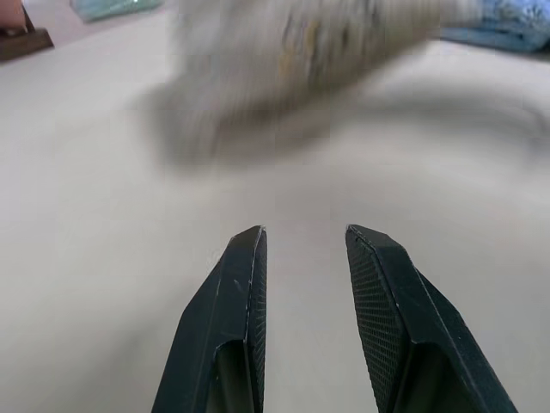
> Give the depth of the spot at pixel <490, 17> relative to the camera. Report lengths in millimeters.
I'd estimate 350 mm.
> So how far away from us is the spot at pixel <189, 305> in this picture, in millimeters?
Roughly 66 mm.
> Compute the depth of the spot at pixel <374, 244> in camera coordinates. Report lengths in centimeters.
About 7.7 cm.
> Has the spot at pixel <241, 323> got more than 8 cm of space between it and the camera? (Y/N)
N.
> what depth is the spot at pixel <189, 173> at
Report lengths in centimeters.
Close to 21.3 cm.
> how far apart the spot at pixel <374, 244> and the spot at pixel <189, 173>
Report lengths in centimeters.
Approximately 15.8 cm.
